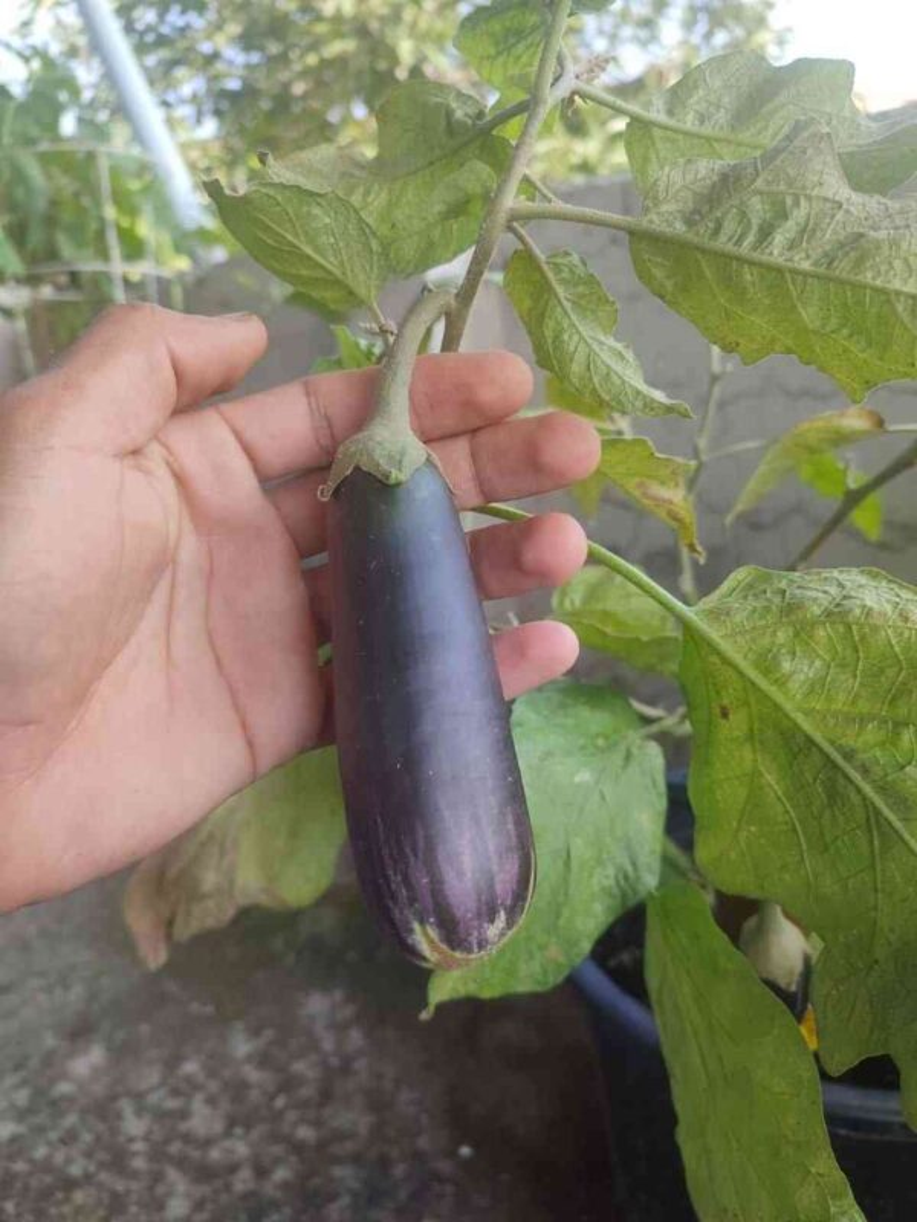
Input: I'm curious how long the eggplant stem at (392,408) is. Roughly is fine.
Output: 6 cm
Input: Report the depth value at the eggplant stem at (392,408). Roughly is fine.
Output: 46 cm
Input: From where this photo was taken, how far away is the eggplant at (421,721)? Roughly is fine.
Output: 42 cm
